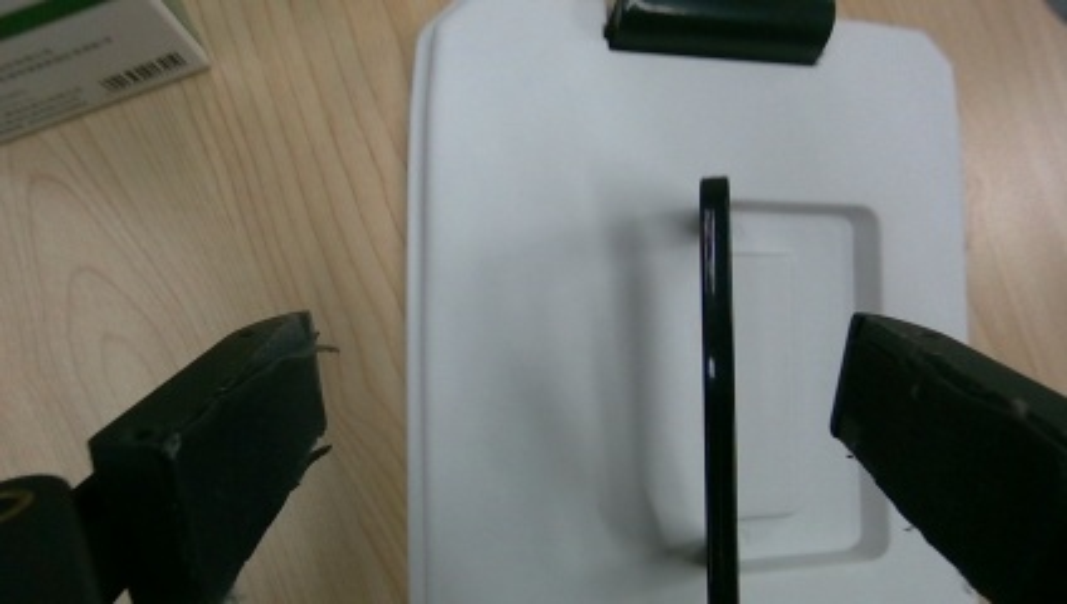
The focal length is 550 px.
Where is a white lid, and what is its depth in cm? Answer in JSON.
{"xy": [554, 313], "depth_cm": 15.3}
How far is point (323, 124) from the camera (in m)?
0.172
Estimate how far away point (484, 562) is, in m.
0.147
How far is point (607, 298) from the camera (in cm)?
15.5
